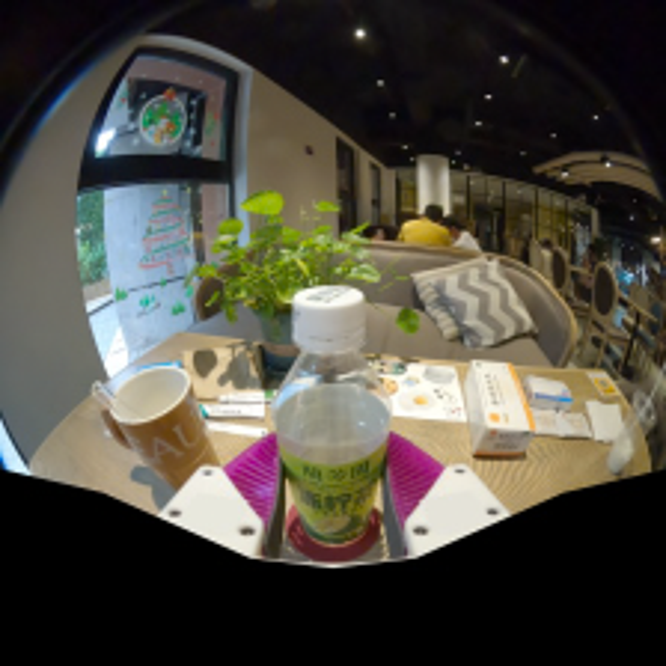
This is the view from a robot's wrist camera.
<question>is the striped cushion @ (471, 295) closer than 16 inches to the camera
True or false?</question>
<answer>false</answer>
<question>Let me know the depth of the brown paper cup @ (159, 420). No need to be exact. Reply in plain English.</question>
<answer>About 6 inches.</answer>
<question>Work out how far the green leafy potted plant @ (275, 263) is from the camera's viewpoint. No need to be exact. Reply in plain English.</question>
<answer>14 inches from the camera.</answer>
<question>Tell me the distance from the viewpoint to the point at (509, 414). No need to be exact. Reply in plain English.</question>
<answer>Roughly 10 inches from the viewpoint.</answer>
